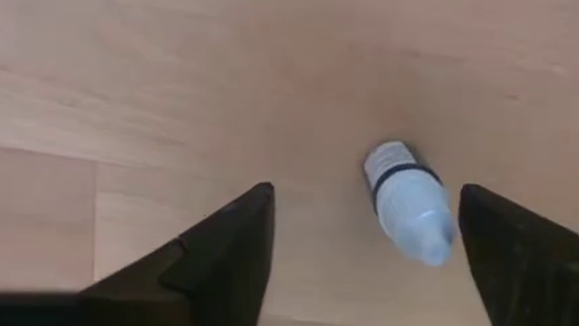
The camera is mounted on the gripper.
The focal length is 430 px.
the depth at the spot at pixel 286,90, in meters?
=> 0.124 m
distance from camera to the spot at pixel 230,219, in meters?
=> 0.083 m
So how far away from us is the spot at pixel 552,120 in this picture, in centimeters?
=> 12.0 cm
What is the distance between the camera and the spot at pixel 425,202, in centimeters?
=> 9.0 cm
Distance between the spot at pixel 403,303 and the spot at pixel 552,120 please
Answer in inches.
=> 2.9 in
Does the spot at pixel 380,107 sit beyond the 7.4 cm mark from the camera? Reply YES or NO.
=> YES
